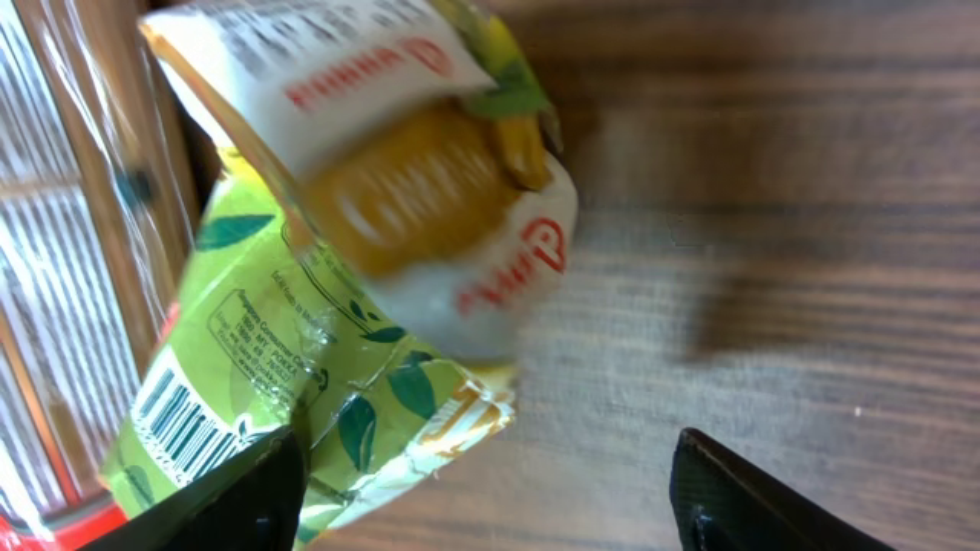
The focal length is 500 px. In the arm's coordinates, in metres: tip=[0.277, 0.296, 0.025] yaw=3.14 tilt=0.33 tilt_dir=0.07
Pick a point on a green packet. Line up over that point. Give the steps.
Green packet: at (280, 349)
Going straight down, the gripper lands at: (530, 357)
Error right in the image ≈ -0.037 m
Error up in the image ≈ 0.021 m
Image right, in the arm's axes = (cos(yaw), sin(yaw)) = (cos(3.14), sin(3.14)) = (-1.000, 0.002)
Image up, in the arm's axes = (-sin(yaw), cos(yaw)) = (-0.002, -1.000)
Move = error right × image right + error up × image up = -0.037 × (-1.000, 0.002) + 0.021 × (-0.002, -1.000) = (0.037, -0.021) m
Goal = tip + move = (0.277, 0.296) + (0.037, -0.021) = (0.314, 0.275) m
Length of the move = √(0.037² + (-0.021)²) = 0.043 m
Lined up already (within 0.02 m)? 0.043 ≥ 0.02, so no
